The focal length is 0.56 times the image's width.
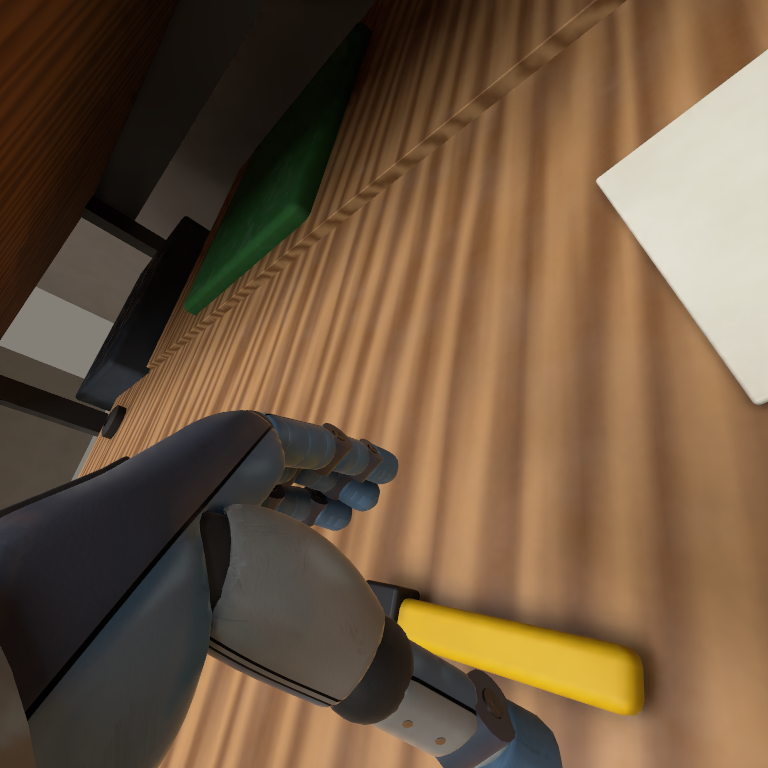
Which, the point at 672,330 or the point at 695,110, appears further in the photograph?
the point at 695,110

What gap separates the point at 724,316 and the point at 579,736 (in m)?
0.18

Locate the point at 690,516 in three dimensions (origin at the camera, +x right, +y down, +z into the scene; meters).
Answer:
(0.120, 0.052, 0.174)

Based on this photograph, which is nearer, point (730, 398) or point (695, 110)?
point (730, 398)

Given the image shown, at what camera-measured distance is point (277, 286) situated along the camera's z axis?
0.69m

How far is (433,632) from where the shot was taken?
0.22 m

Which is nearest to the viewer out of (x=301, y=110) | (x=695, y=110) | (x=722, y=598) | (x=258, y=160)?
(x=722, y=598)

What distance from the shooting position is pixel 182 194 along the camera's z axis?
248.6cm

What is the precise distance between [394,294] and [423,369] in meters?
0.11

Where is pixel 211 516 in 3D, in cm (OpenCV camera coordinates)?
(-3.0, 2.3, 7.8)

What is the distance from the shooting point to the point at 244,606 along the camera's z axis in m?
0.07

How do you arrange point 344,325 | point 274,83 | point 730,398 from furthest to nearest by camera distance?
point 274,83, point 344,325, point 730,398

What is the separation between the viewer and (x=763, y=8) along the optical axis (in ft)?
0.83

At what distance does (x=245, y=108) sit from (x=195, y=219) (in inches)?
34.32

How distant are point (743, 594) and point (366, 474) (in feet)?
0.45

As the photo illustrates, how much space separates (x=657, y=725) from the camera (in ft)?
0.51

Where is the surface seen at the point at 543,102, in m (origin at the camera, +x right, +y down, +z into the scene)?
(0.133, -0.235, 0.373)

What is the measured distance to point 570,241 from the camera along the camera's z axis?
0.28 m

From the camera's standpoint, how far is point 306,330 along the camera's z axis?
53.2cm

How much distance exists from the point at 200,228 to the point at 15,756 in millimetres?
1879

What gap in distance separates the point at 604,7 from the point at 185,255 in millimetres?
1535

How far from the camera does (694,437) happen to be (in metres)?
0.18

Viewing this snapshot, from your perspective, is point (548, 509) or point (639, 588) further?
point (548, 509)
